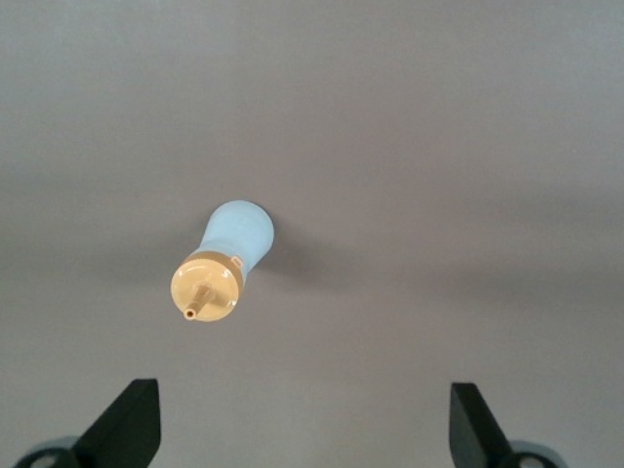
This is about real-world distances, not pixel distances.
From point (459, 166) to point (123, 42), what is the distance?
0.36 meters

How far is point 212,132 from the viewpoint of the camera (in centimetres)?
51.2

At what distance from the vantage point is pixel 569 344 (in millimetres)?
549

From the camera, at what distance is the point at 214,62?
490 millimetres

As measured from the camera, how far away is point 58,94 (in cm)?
51.4

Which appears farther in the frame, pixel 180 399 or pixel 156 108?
pixel 180 399

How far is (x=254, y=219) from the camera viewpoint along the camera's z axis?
0.49m

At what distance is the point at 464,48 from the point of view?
46.5 cm

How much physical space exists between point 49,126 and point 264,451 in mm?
450

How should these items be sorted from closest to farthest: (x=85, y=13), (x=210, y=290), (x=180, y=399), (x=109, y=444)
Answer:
(x=109, y=444) < (x=210, y=290) < (x=85, y=13) < (x=180, y=399)

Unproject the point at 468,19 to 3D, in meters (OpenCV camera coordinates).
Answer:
(0.150, -0.205, 0.457)

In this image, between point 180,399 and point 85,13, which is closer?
point 85,13

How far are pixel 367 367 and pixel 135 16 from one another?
44.7cm

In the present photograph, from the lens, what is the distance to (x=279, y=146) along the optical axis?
51.0cm

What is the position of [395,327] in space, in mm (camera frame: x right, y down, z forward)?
(94, 105, 560)

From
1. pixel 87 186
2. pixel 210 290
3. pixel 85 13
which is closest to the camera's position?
pixel 210 290

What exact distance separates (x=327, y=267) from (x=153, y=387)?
39.7 centimetres

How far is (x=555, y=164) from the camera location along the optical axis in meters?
0.49

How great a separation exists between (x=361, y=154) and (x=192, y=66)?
190 mm

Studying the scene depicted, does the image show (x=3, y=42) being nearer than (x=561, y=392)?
Yes

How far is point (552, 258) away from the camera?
1.707 ft

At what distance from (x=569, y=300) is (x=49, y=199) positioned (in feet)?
1.90

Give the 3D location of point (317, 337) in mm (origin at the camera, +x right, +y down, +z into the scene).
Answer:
(7, 118, 573)
